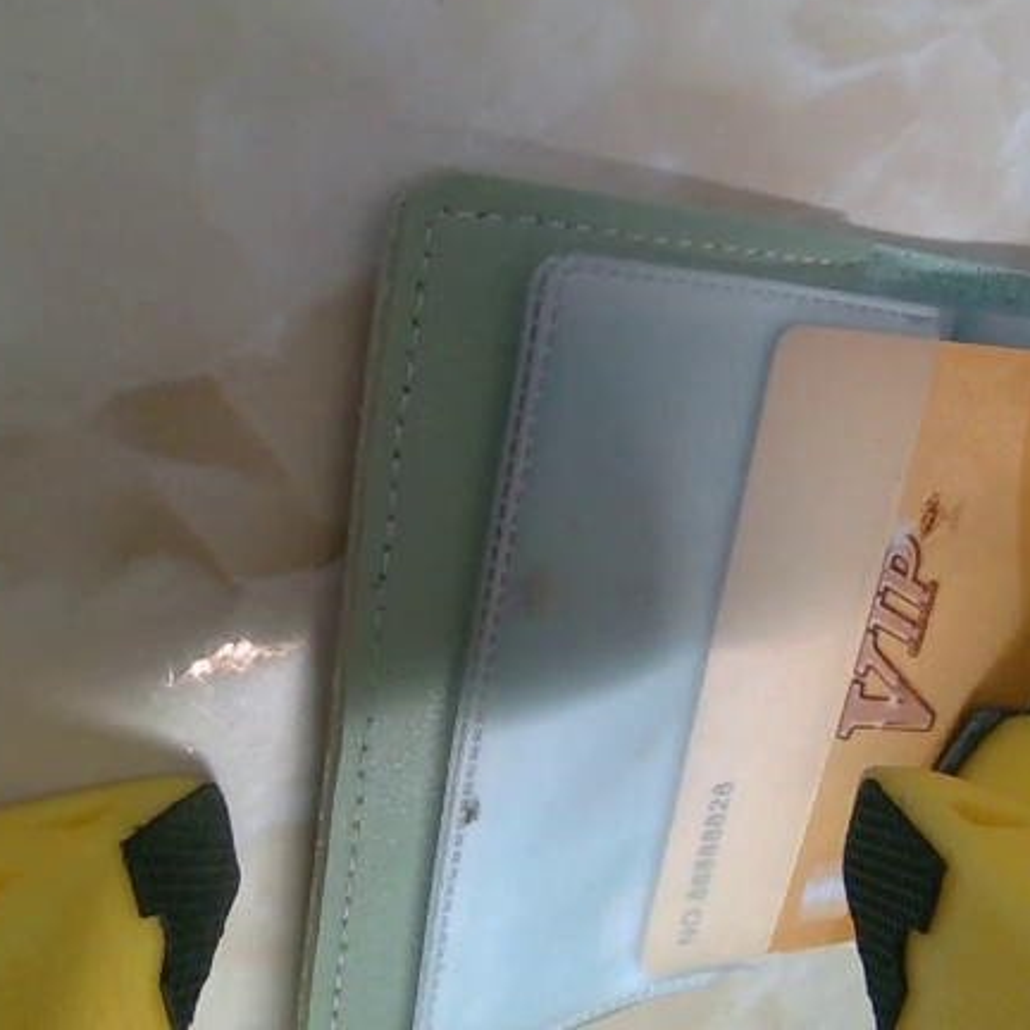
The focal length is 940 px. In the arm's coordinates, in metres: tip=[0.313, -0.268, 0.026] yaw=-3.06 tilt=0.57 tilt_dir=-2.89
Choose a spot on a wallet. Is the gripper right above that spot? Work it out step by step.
Wallet: at (482, 880)
Spot straight below the gripper: (488, 761)
Error right in the image: about -0.001 m
Error up in the image: about -0.017 m
Image right, in the arm's axes = (cos(yaw), sin(yaw)) = (cos(-3.06), sin(-3.06)) = (-0.997, -0.082)
Image up, in the arm's axes = (-sin(yaw), cos(yaw)) = (0.082, -0.997)
Move = error right * image right + error up * image up = -0.001 * (-0.997, -0.082) + (-0.017) * (0.082, -0.997) = (0.000, 0.017) m
New position = tip + move = (0.313, -0.268) + (0.000, 0.017) = (0.313, -0.251) m
Distance to move = sqrt(0.000^2 + 0.017^2) = 0.017 m
Lined up (within 0.02 m)? 0.017 < 0.02, so yes
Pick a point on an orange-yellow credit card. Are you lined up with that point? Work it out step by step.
Orange-yellow credit card: at (928, 475)
Spot straight below the gripper: (488, 761)
Error right in the image: about 0.053 m
Error up in the image: about 0.025 m
Image right, in the arm's axes = (cos(yaw), sin(yaw)) = (cos(-3.06), sin(-3.06)) = (-0.997, -0.082)
Image up, in the arm's axes = (-sin(yaw), cos(yaw)) = (0.082, -0.997)
Move = error right * image right + error up * image up = 0.053 * (-0.997, -0.082) + 0.025 * (0.082, -0.997) = (-0.051, -0.029) m
New position = tip + move = (0.313, -0.268) + (-0.051, -0.029) = (0.262, -0.297) m
Distance to move = sqrt((-0.051)^2 + (-0.029)^2) = 0.059 m
Lined up (within 0.02 m)? 0.059 >= 0.02, so no
